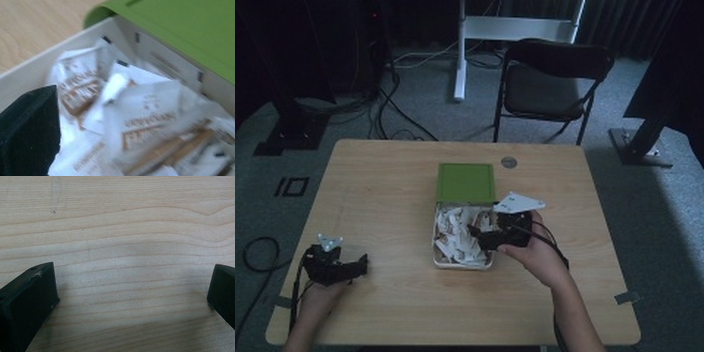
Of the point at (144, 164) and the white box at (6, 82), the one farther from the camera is the white box at (6, 82).
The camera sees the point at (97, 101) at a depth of 17.9 cm.
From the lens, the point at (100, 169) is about 16.6 cm away.
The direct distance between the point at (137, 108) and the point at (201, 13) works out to 8.2 cm.
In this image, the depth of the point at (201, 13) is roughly 18.5 cm.
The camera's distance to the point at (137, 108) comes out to 16.8 cm.
